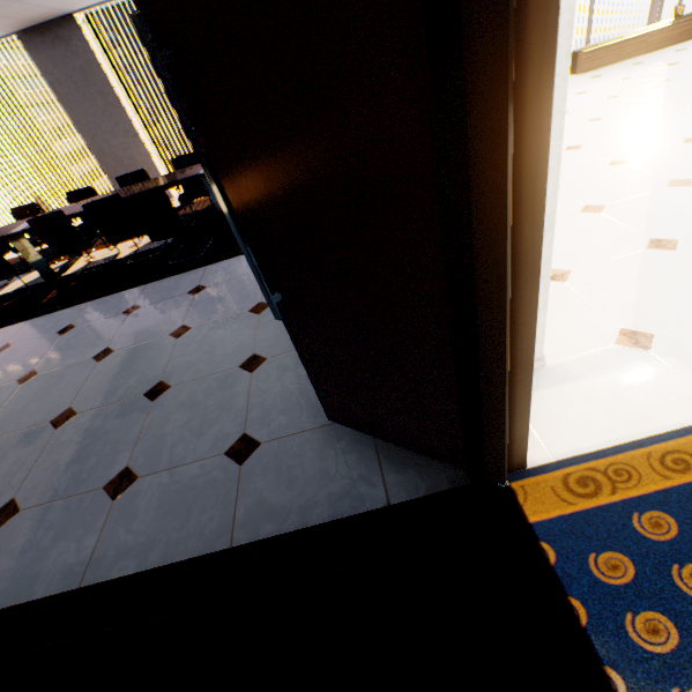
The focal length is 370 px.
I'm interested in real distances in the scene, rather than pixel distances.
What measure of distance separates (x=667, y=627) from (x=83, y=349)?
4353mm

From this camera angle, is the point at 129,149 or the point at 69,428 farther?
the point at 129,149

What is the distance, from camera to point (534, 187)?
849mm

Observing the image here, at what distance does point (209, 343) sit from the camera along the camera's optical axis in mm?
3080

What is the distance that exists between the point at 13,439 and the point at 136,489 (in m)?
1.45

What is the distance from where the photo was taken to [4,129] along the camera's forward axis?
177 feet

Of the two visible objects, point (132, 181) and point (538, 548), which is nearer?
point (538, 548)

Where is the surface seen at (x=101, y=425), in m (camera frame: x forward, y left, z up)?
(2.64, 1.72, -0.56)

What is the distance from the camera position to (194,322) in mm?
3414

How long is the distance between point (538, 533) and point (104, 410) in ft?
9.39

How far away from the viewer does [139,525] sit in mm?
1947

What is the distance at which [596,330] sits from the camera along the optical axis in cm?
210

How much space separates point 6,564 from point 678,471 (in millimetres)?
3191

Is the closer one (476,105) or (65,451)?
(476,105)

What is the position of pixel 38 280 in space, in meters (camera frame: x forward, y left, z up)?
(5.72, 4.70, 1.01)

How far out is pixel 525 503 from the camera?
1.52 metres

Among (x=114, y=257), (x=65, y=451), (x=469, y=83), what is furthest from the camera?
(x=114, y=257)

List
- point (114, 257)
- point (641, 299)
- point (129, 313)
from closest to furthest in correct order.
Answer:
point (641, 299)
point (129, 313)
point (114, 257)

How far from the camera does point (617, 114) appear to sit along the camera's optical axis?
183 inches

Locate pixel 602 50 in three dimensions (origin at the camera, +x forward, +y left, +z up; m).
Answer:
(6.55, -4.69, 5.41)

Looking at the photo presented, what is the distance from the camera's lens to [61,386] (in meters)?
3.18

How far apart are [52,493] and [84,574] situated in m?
0.72

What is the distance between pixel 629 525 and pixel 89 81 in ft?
30.0
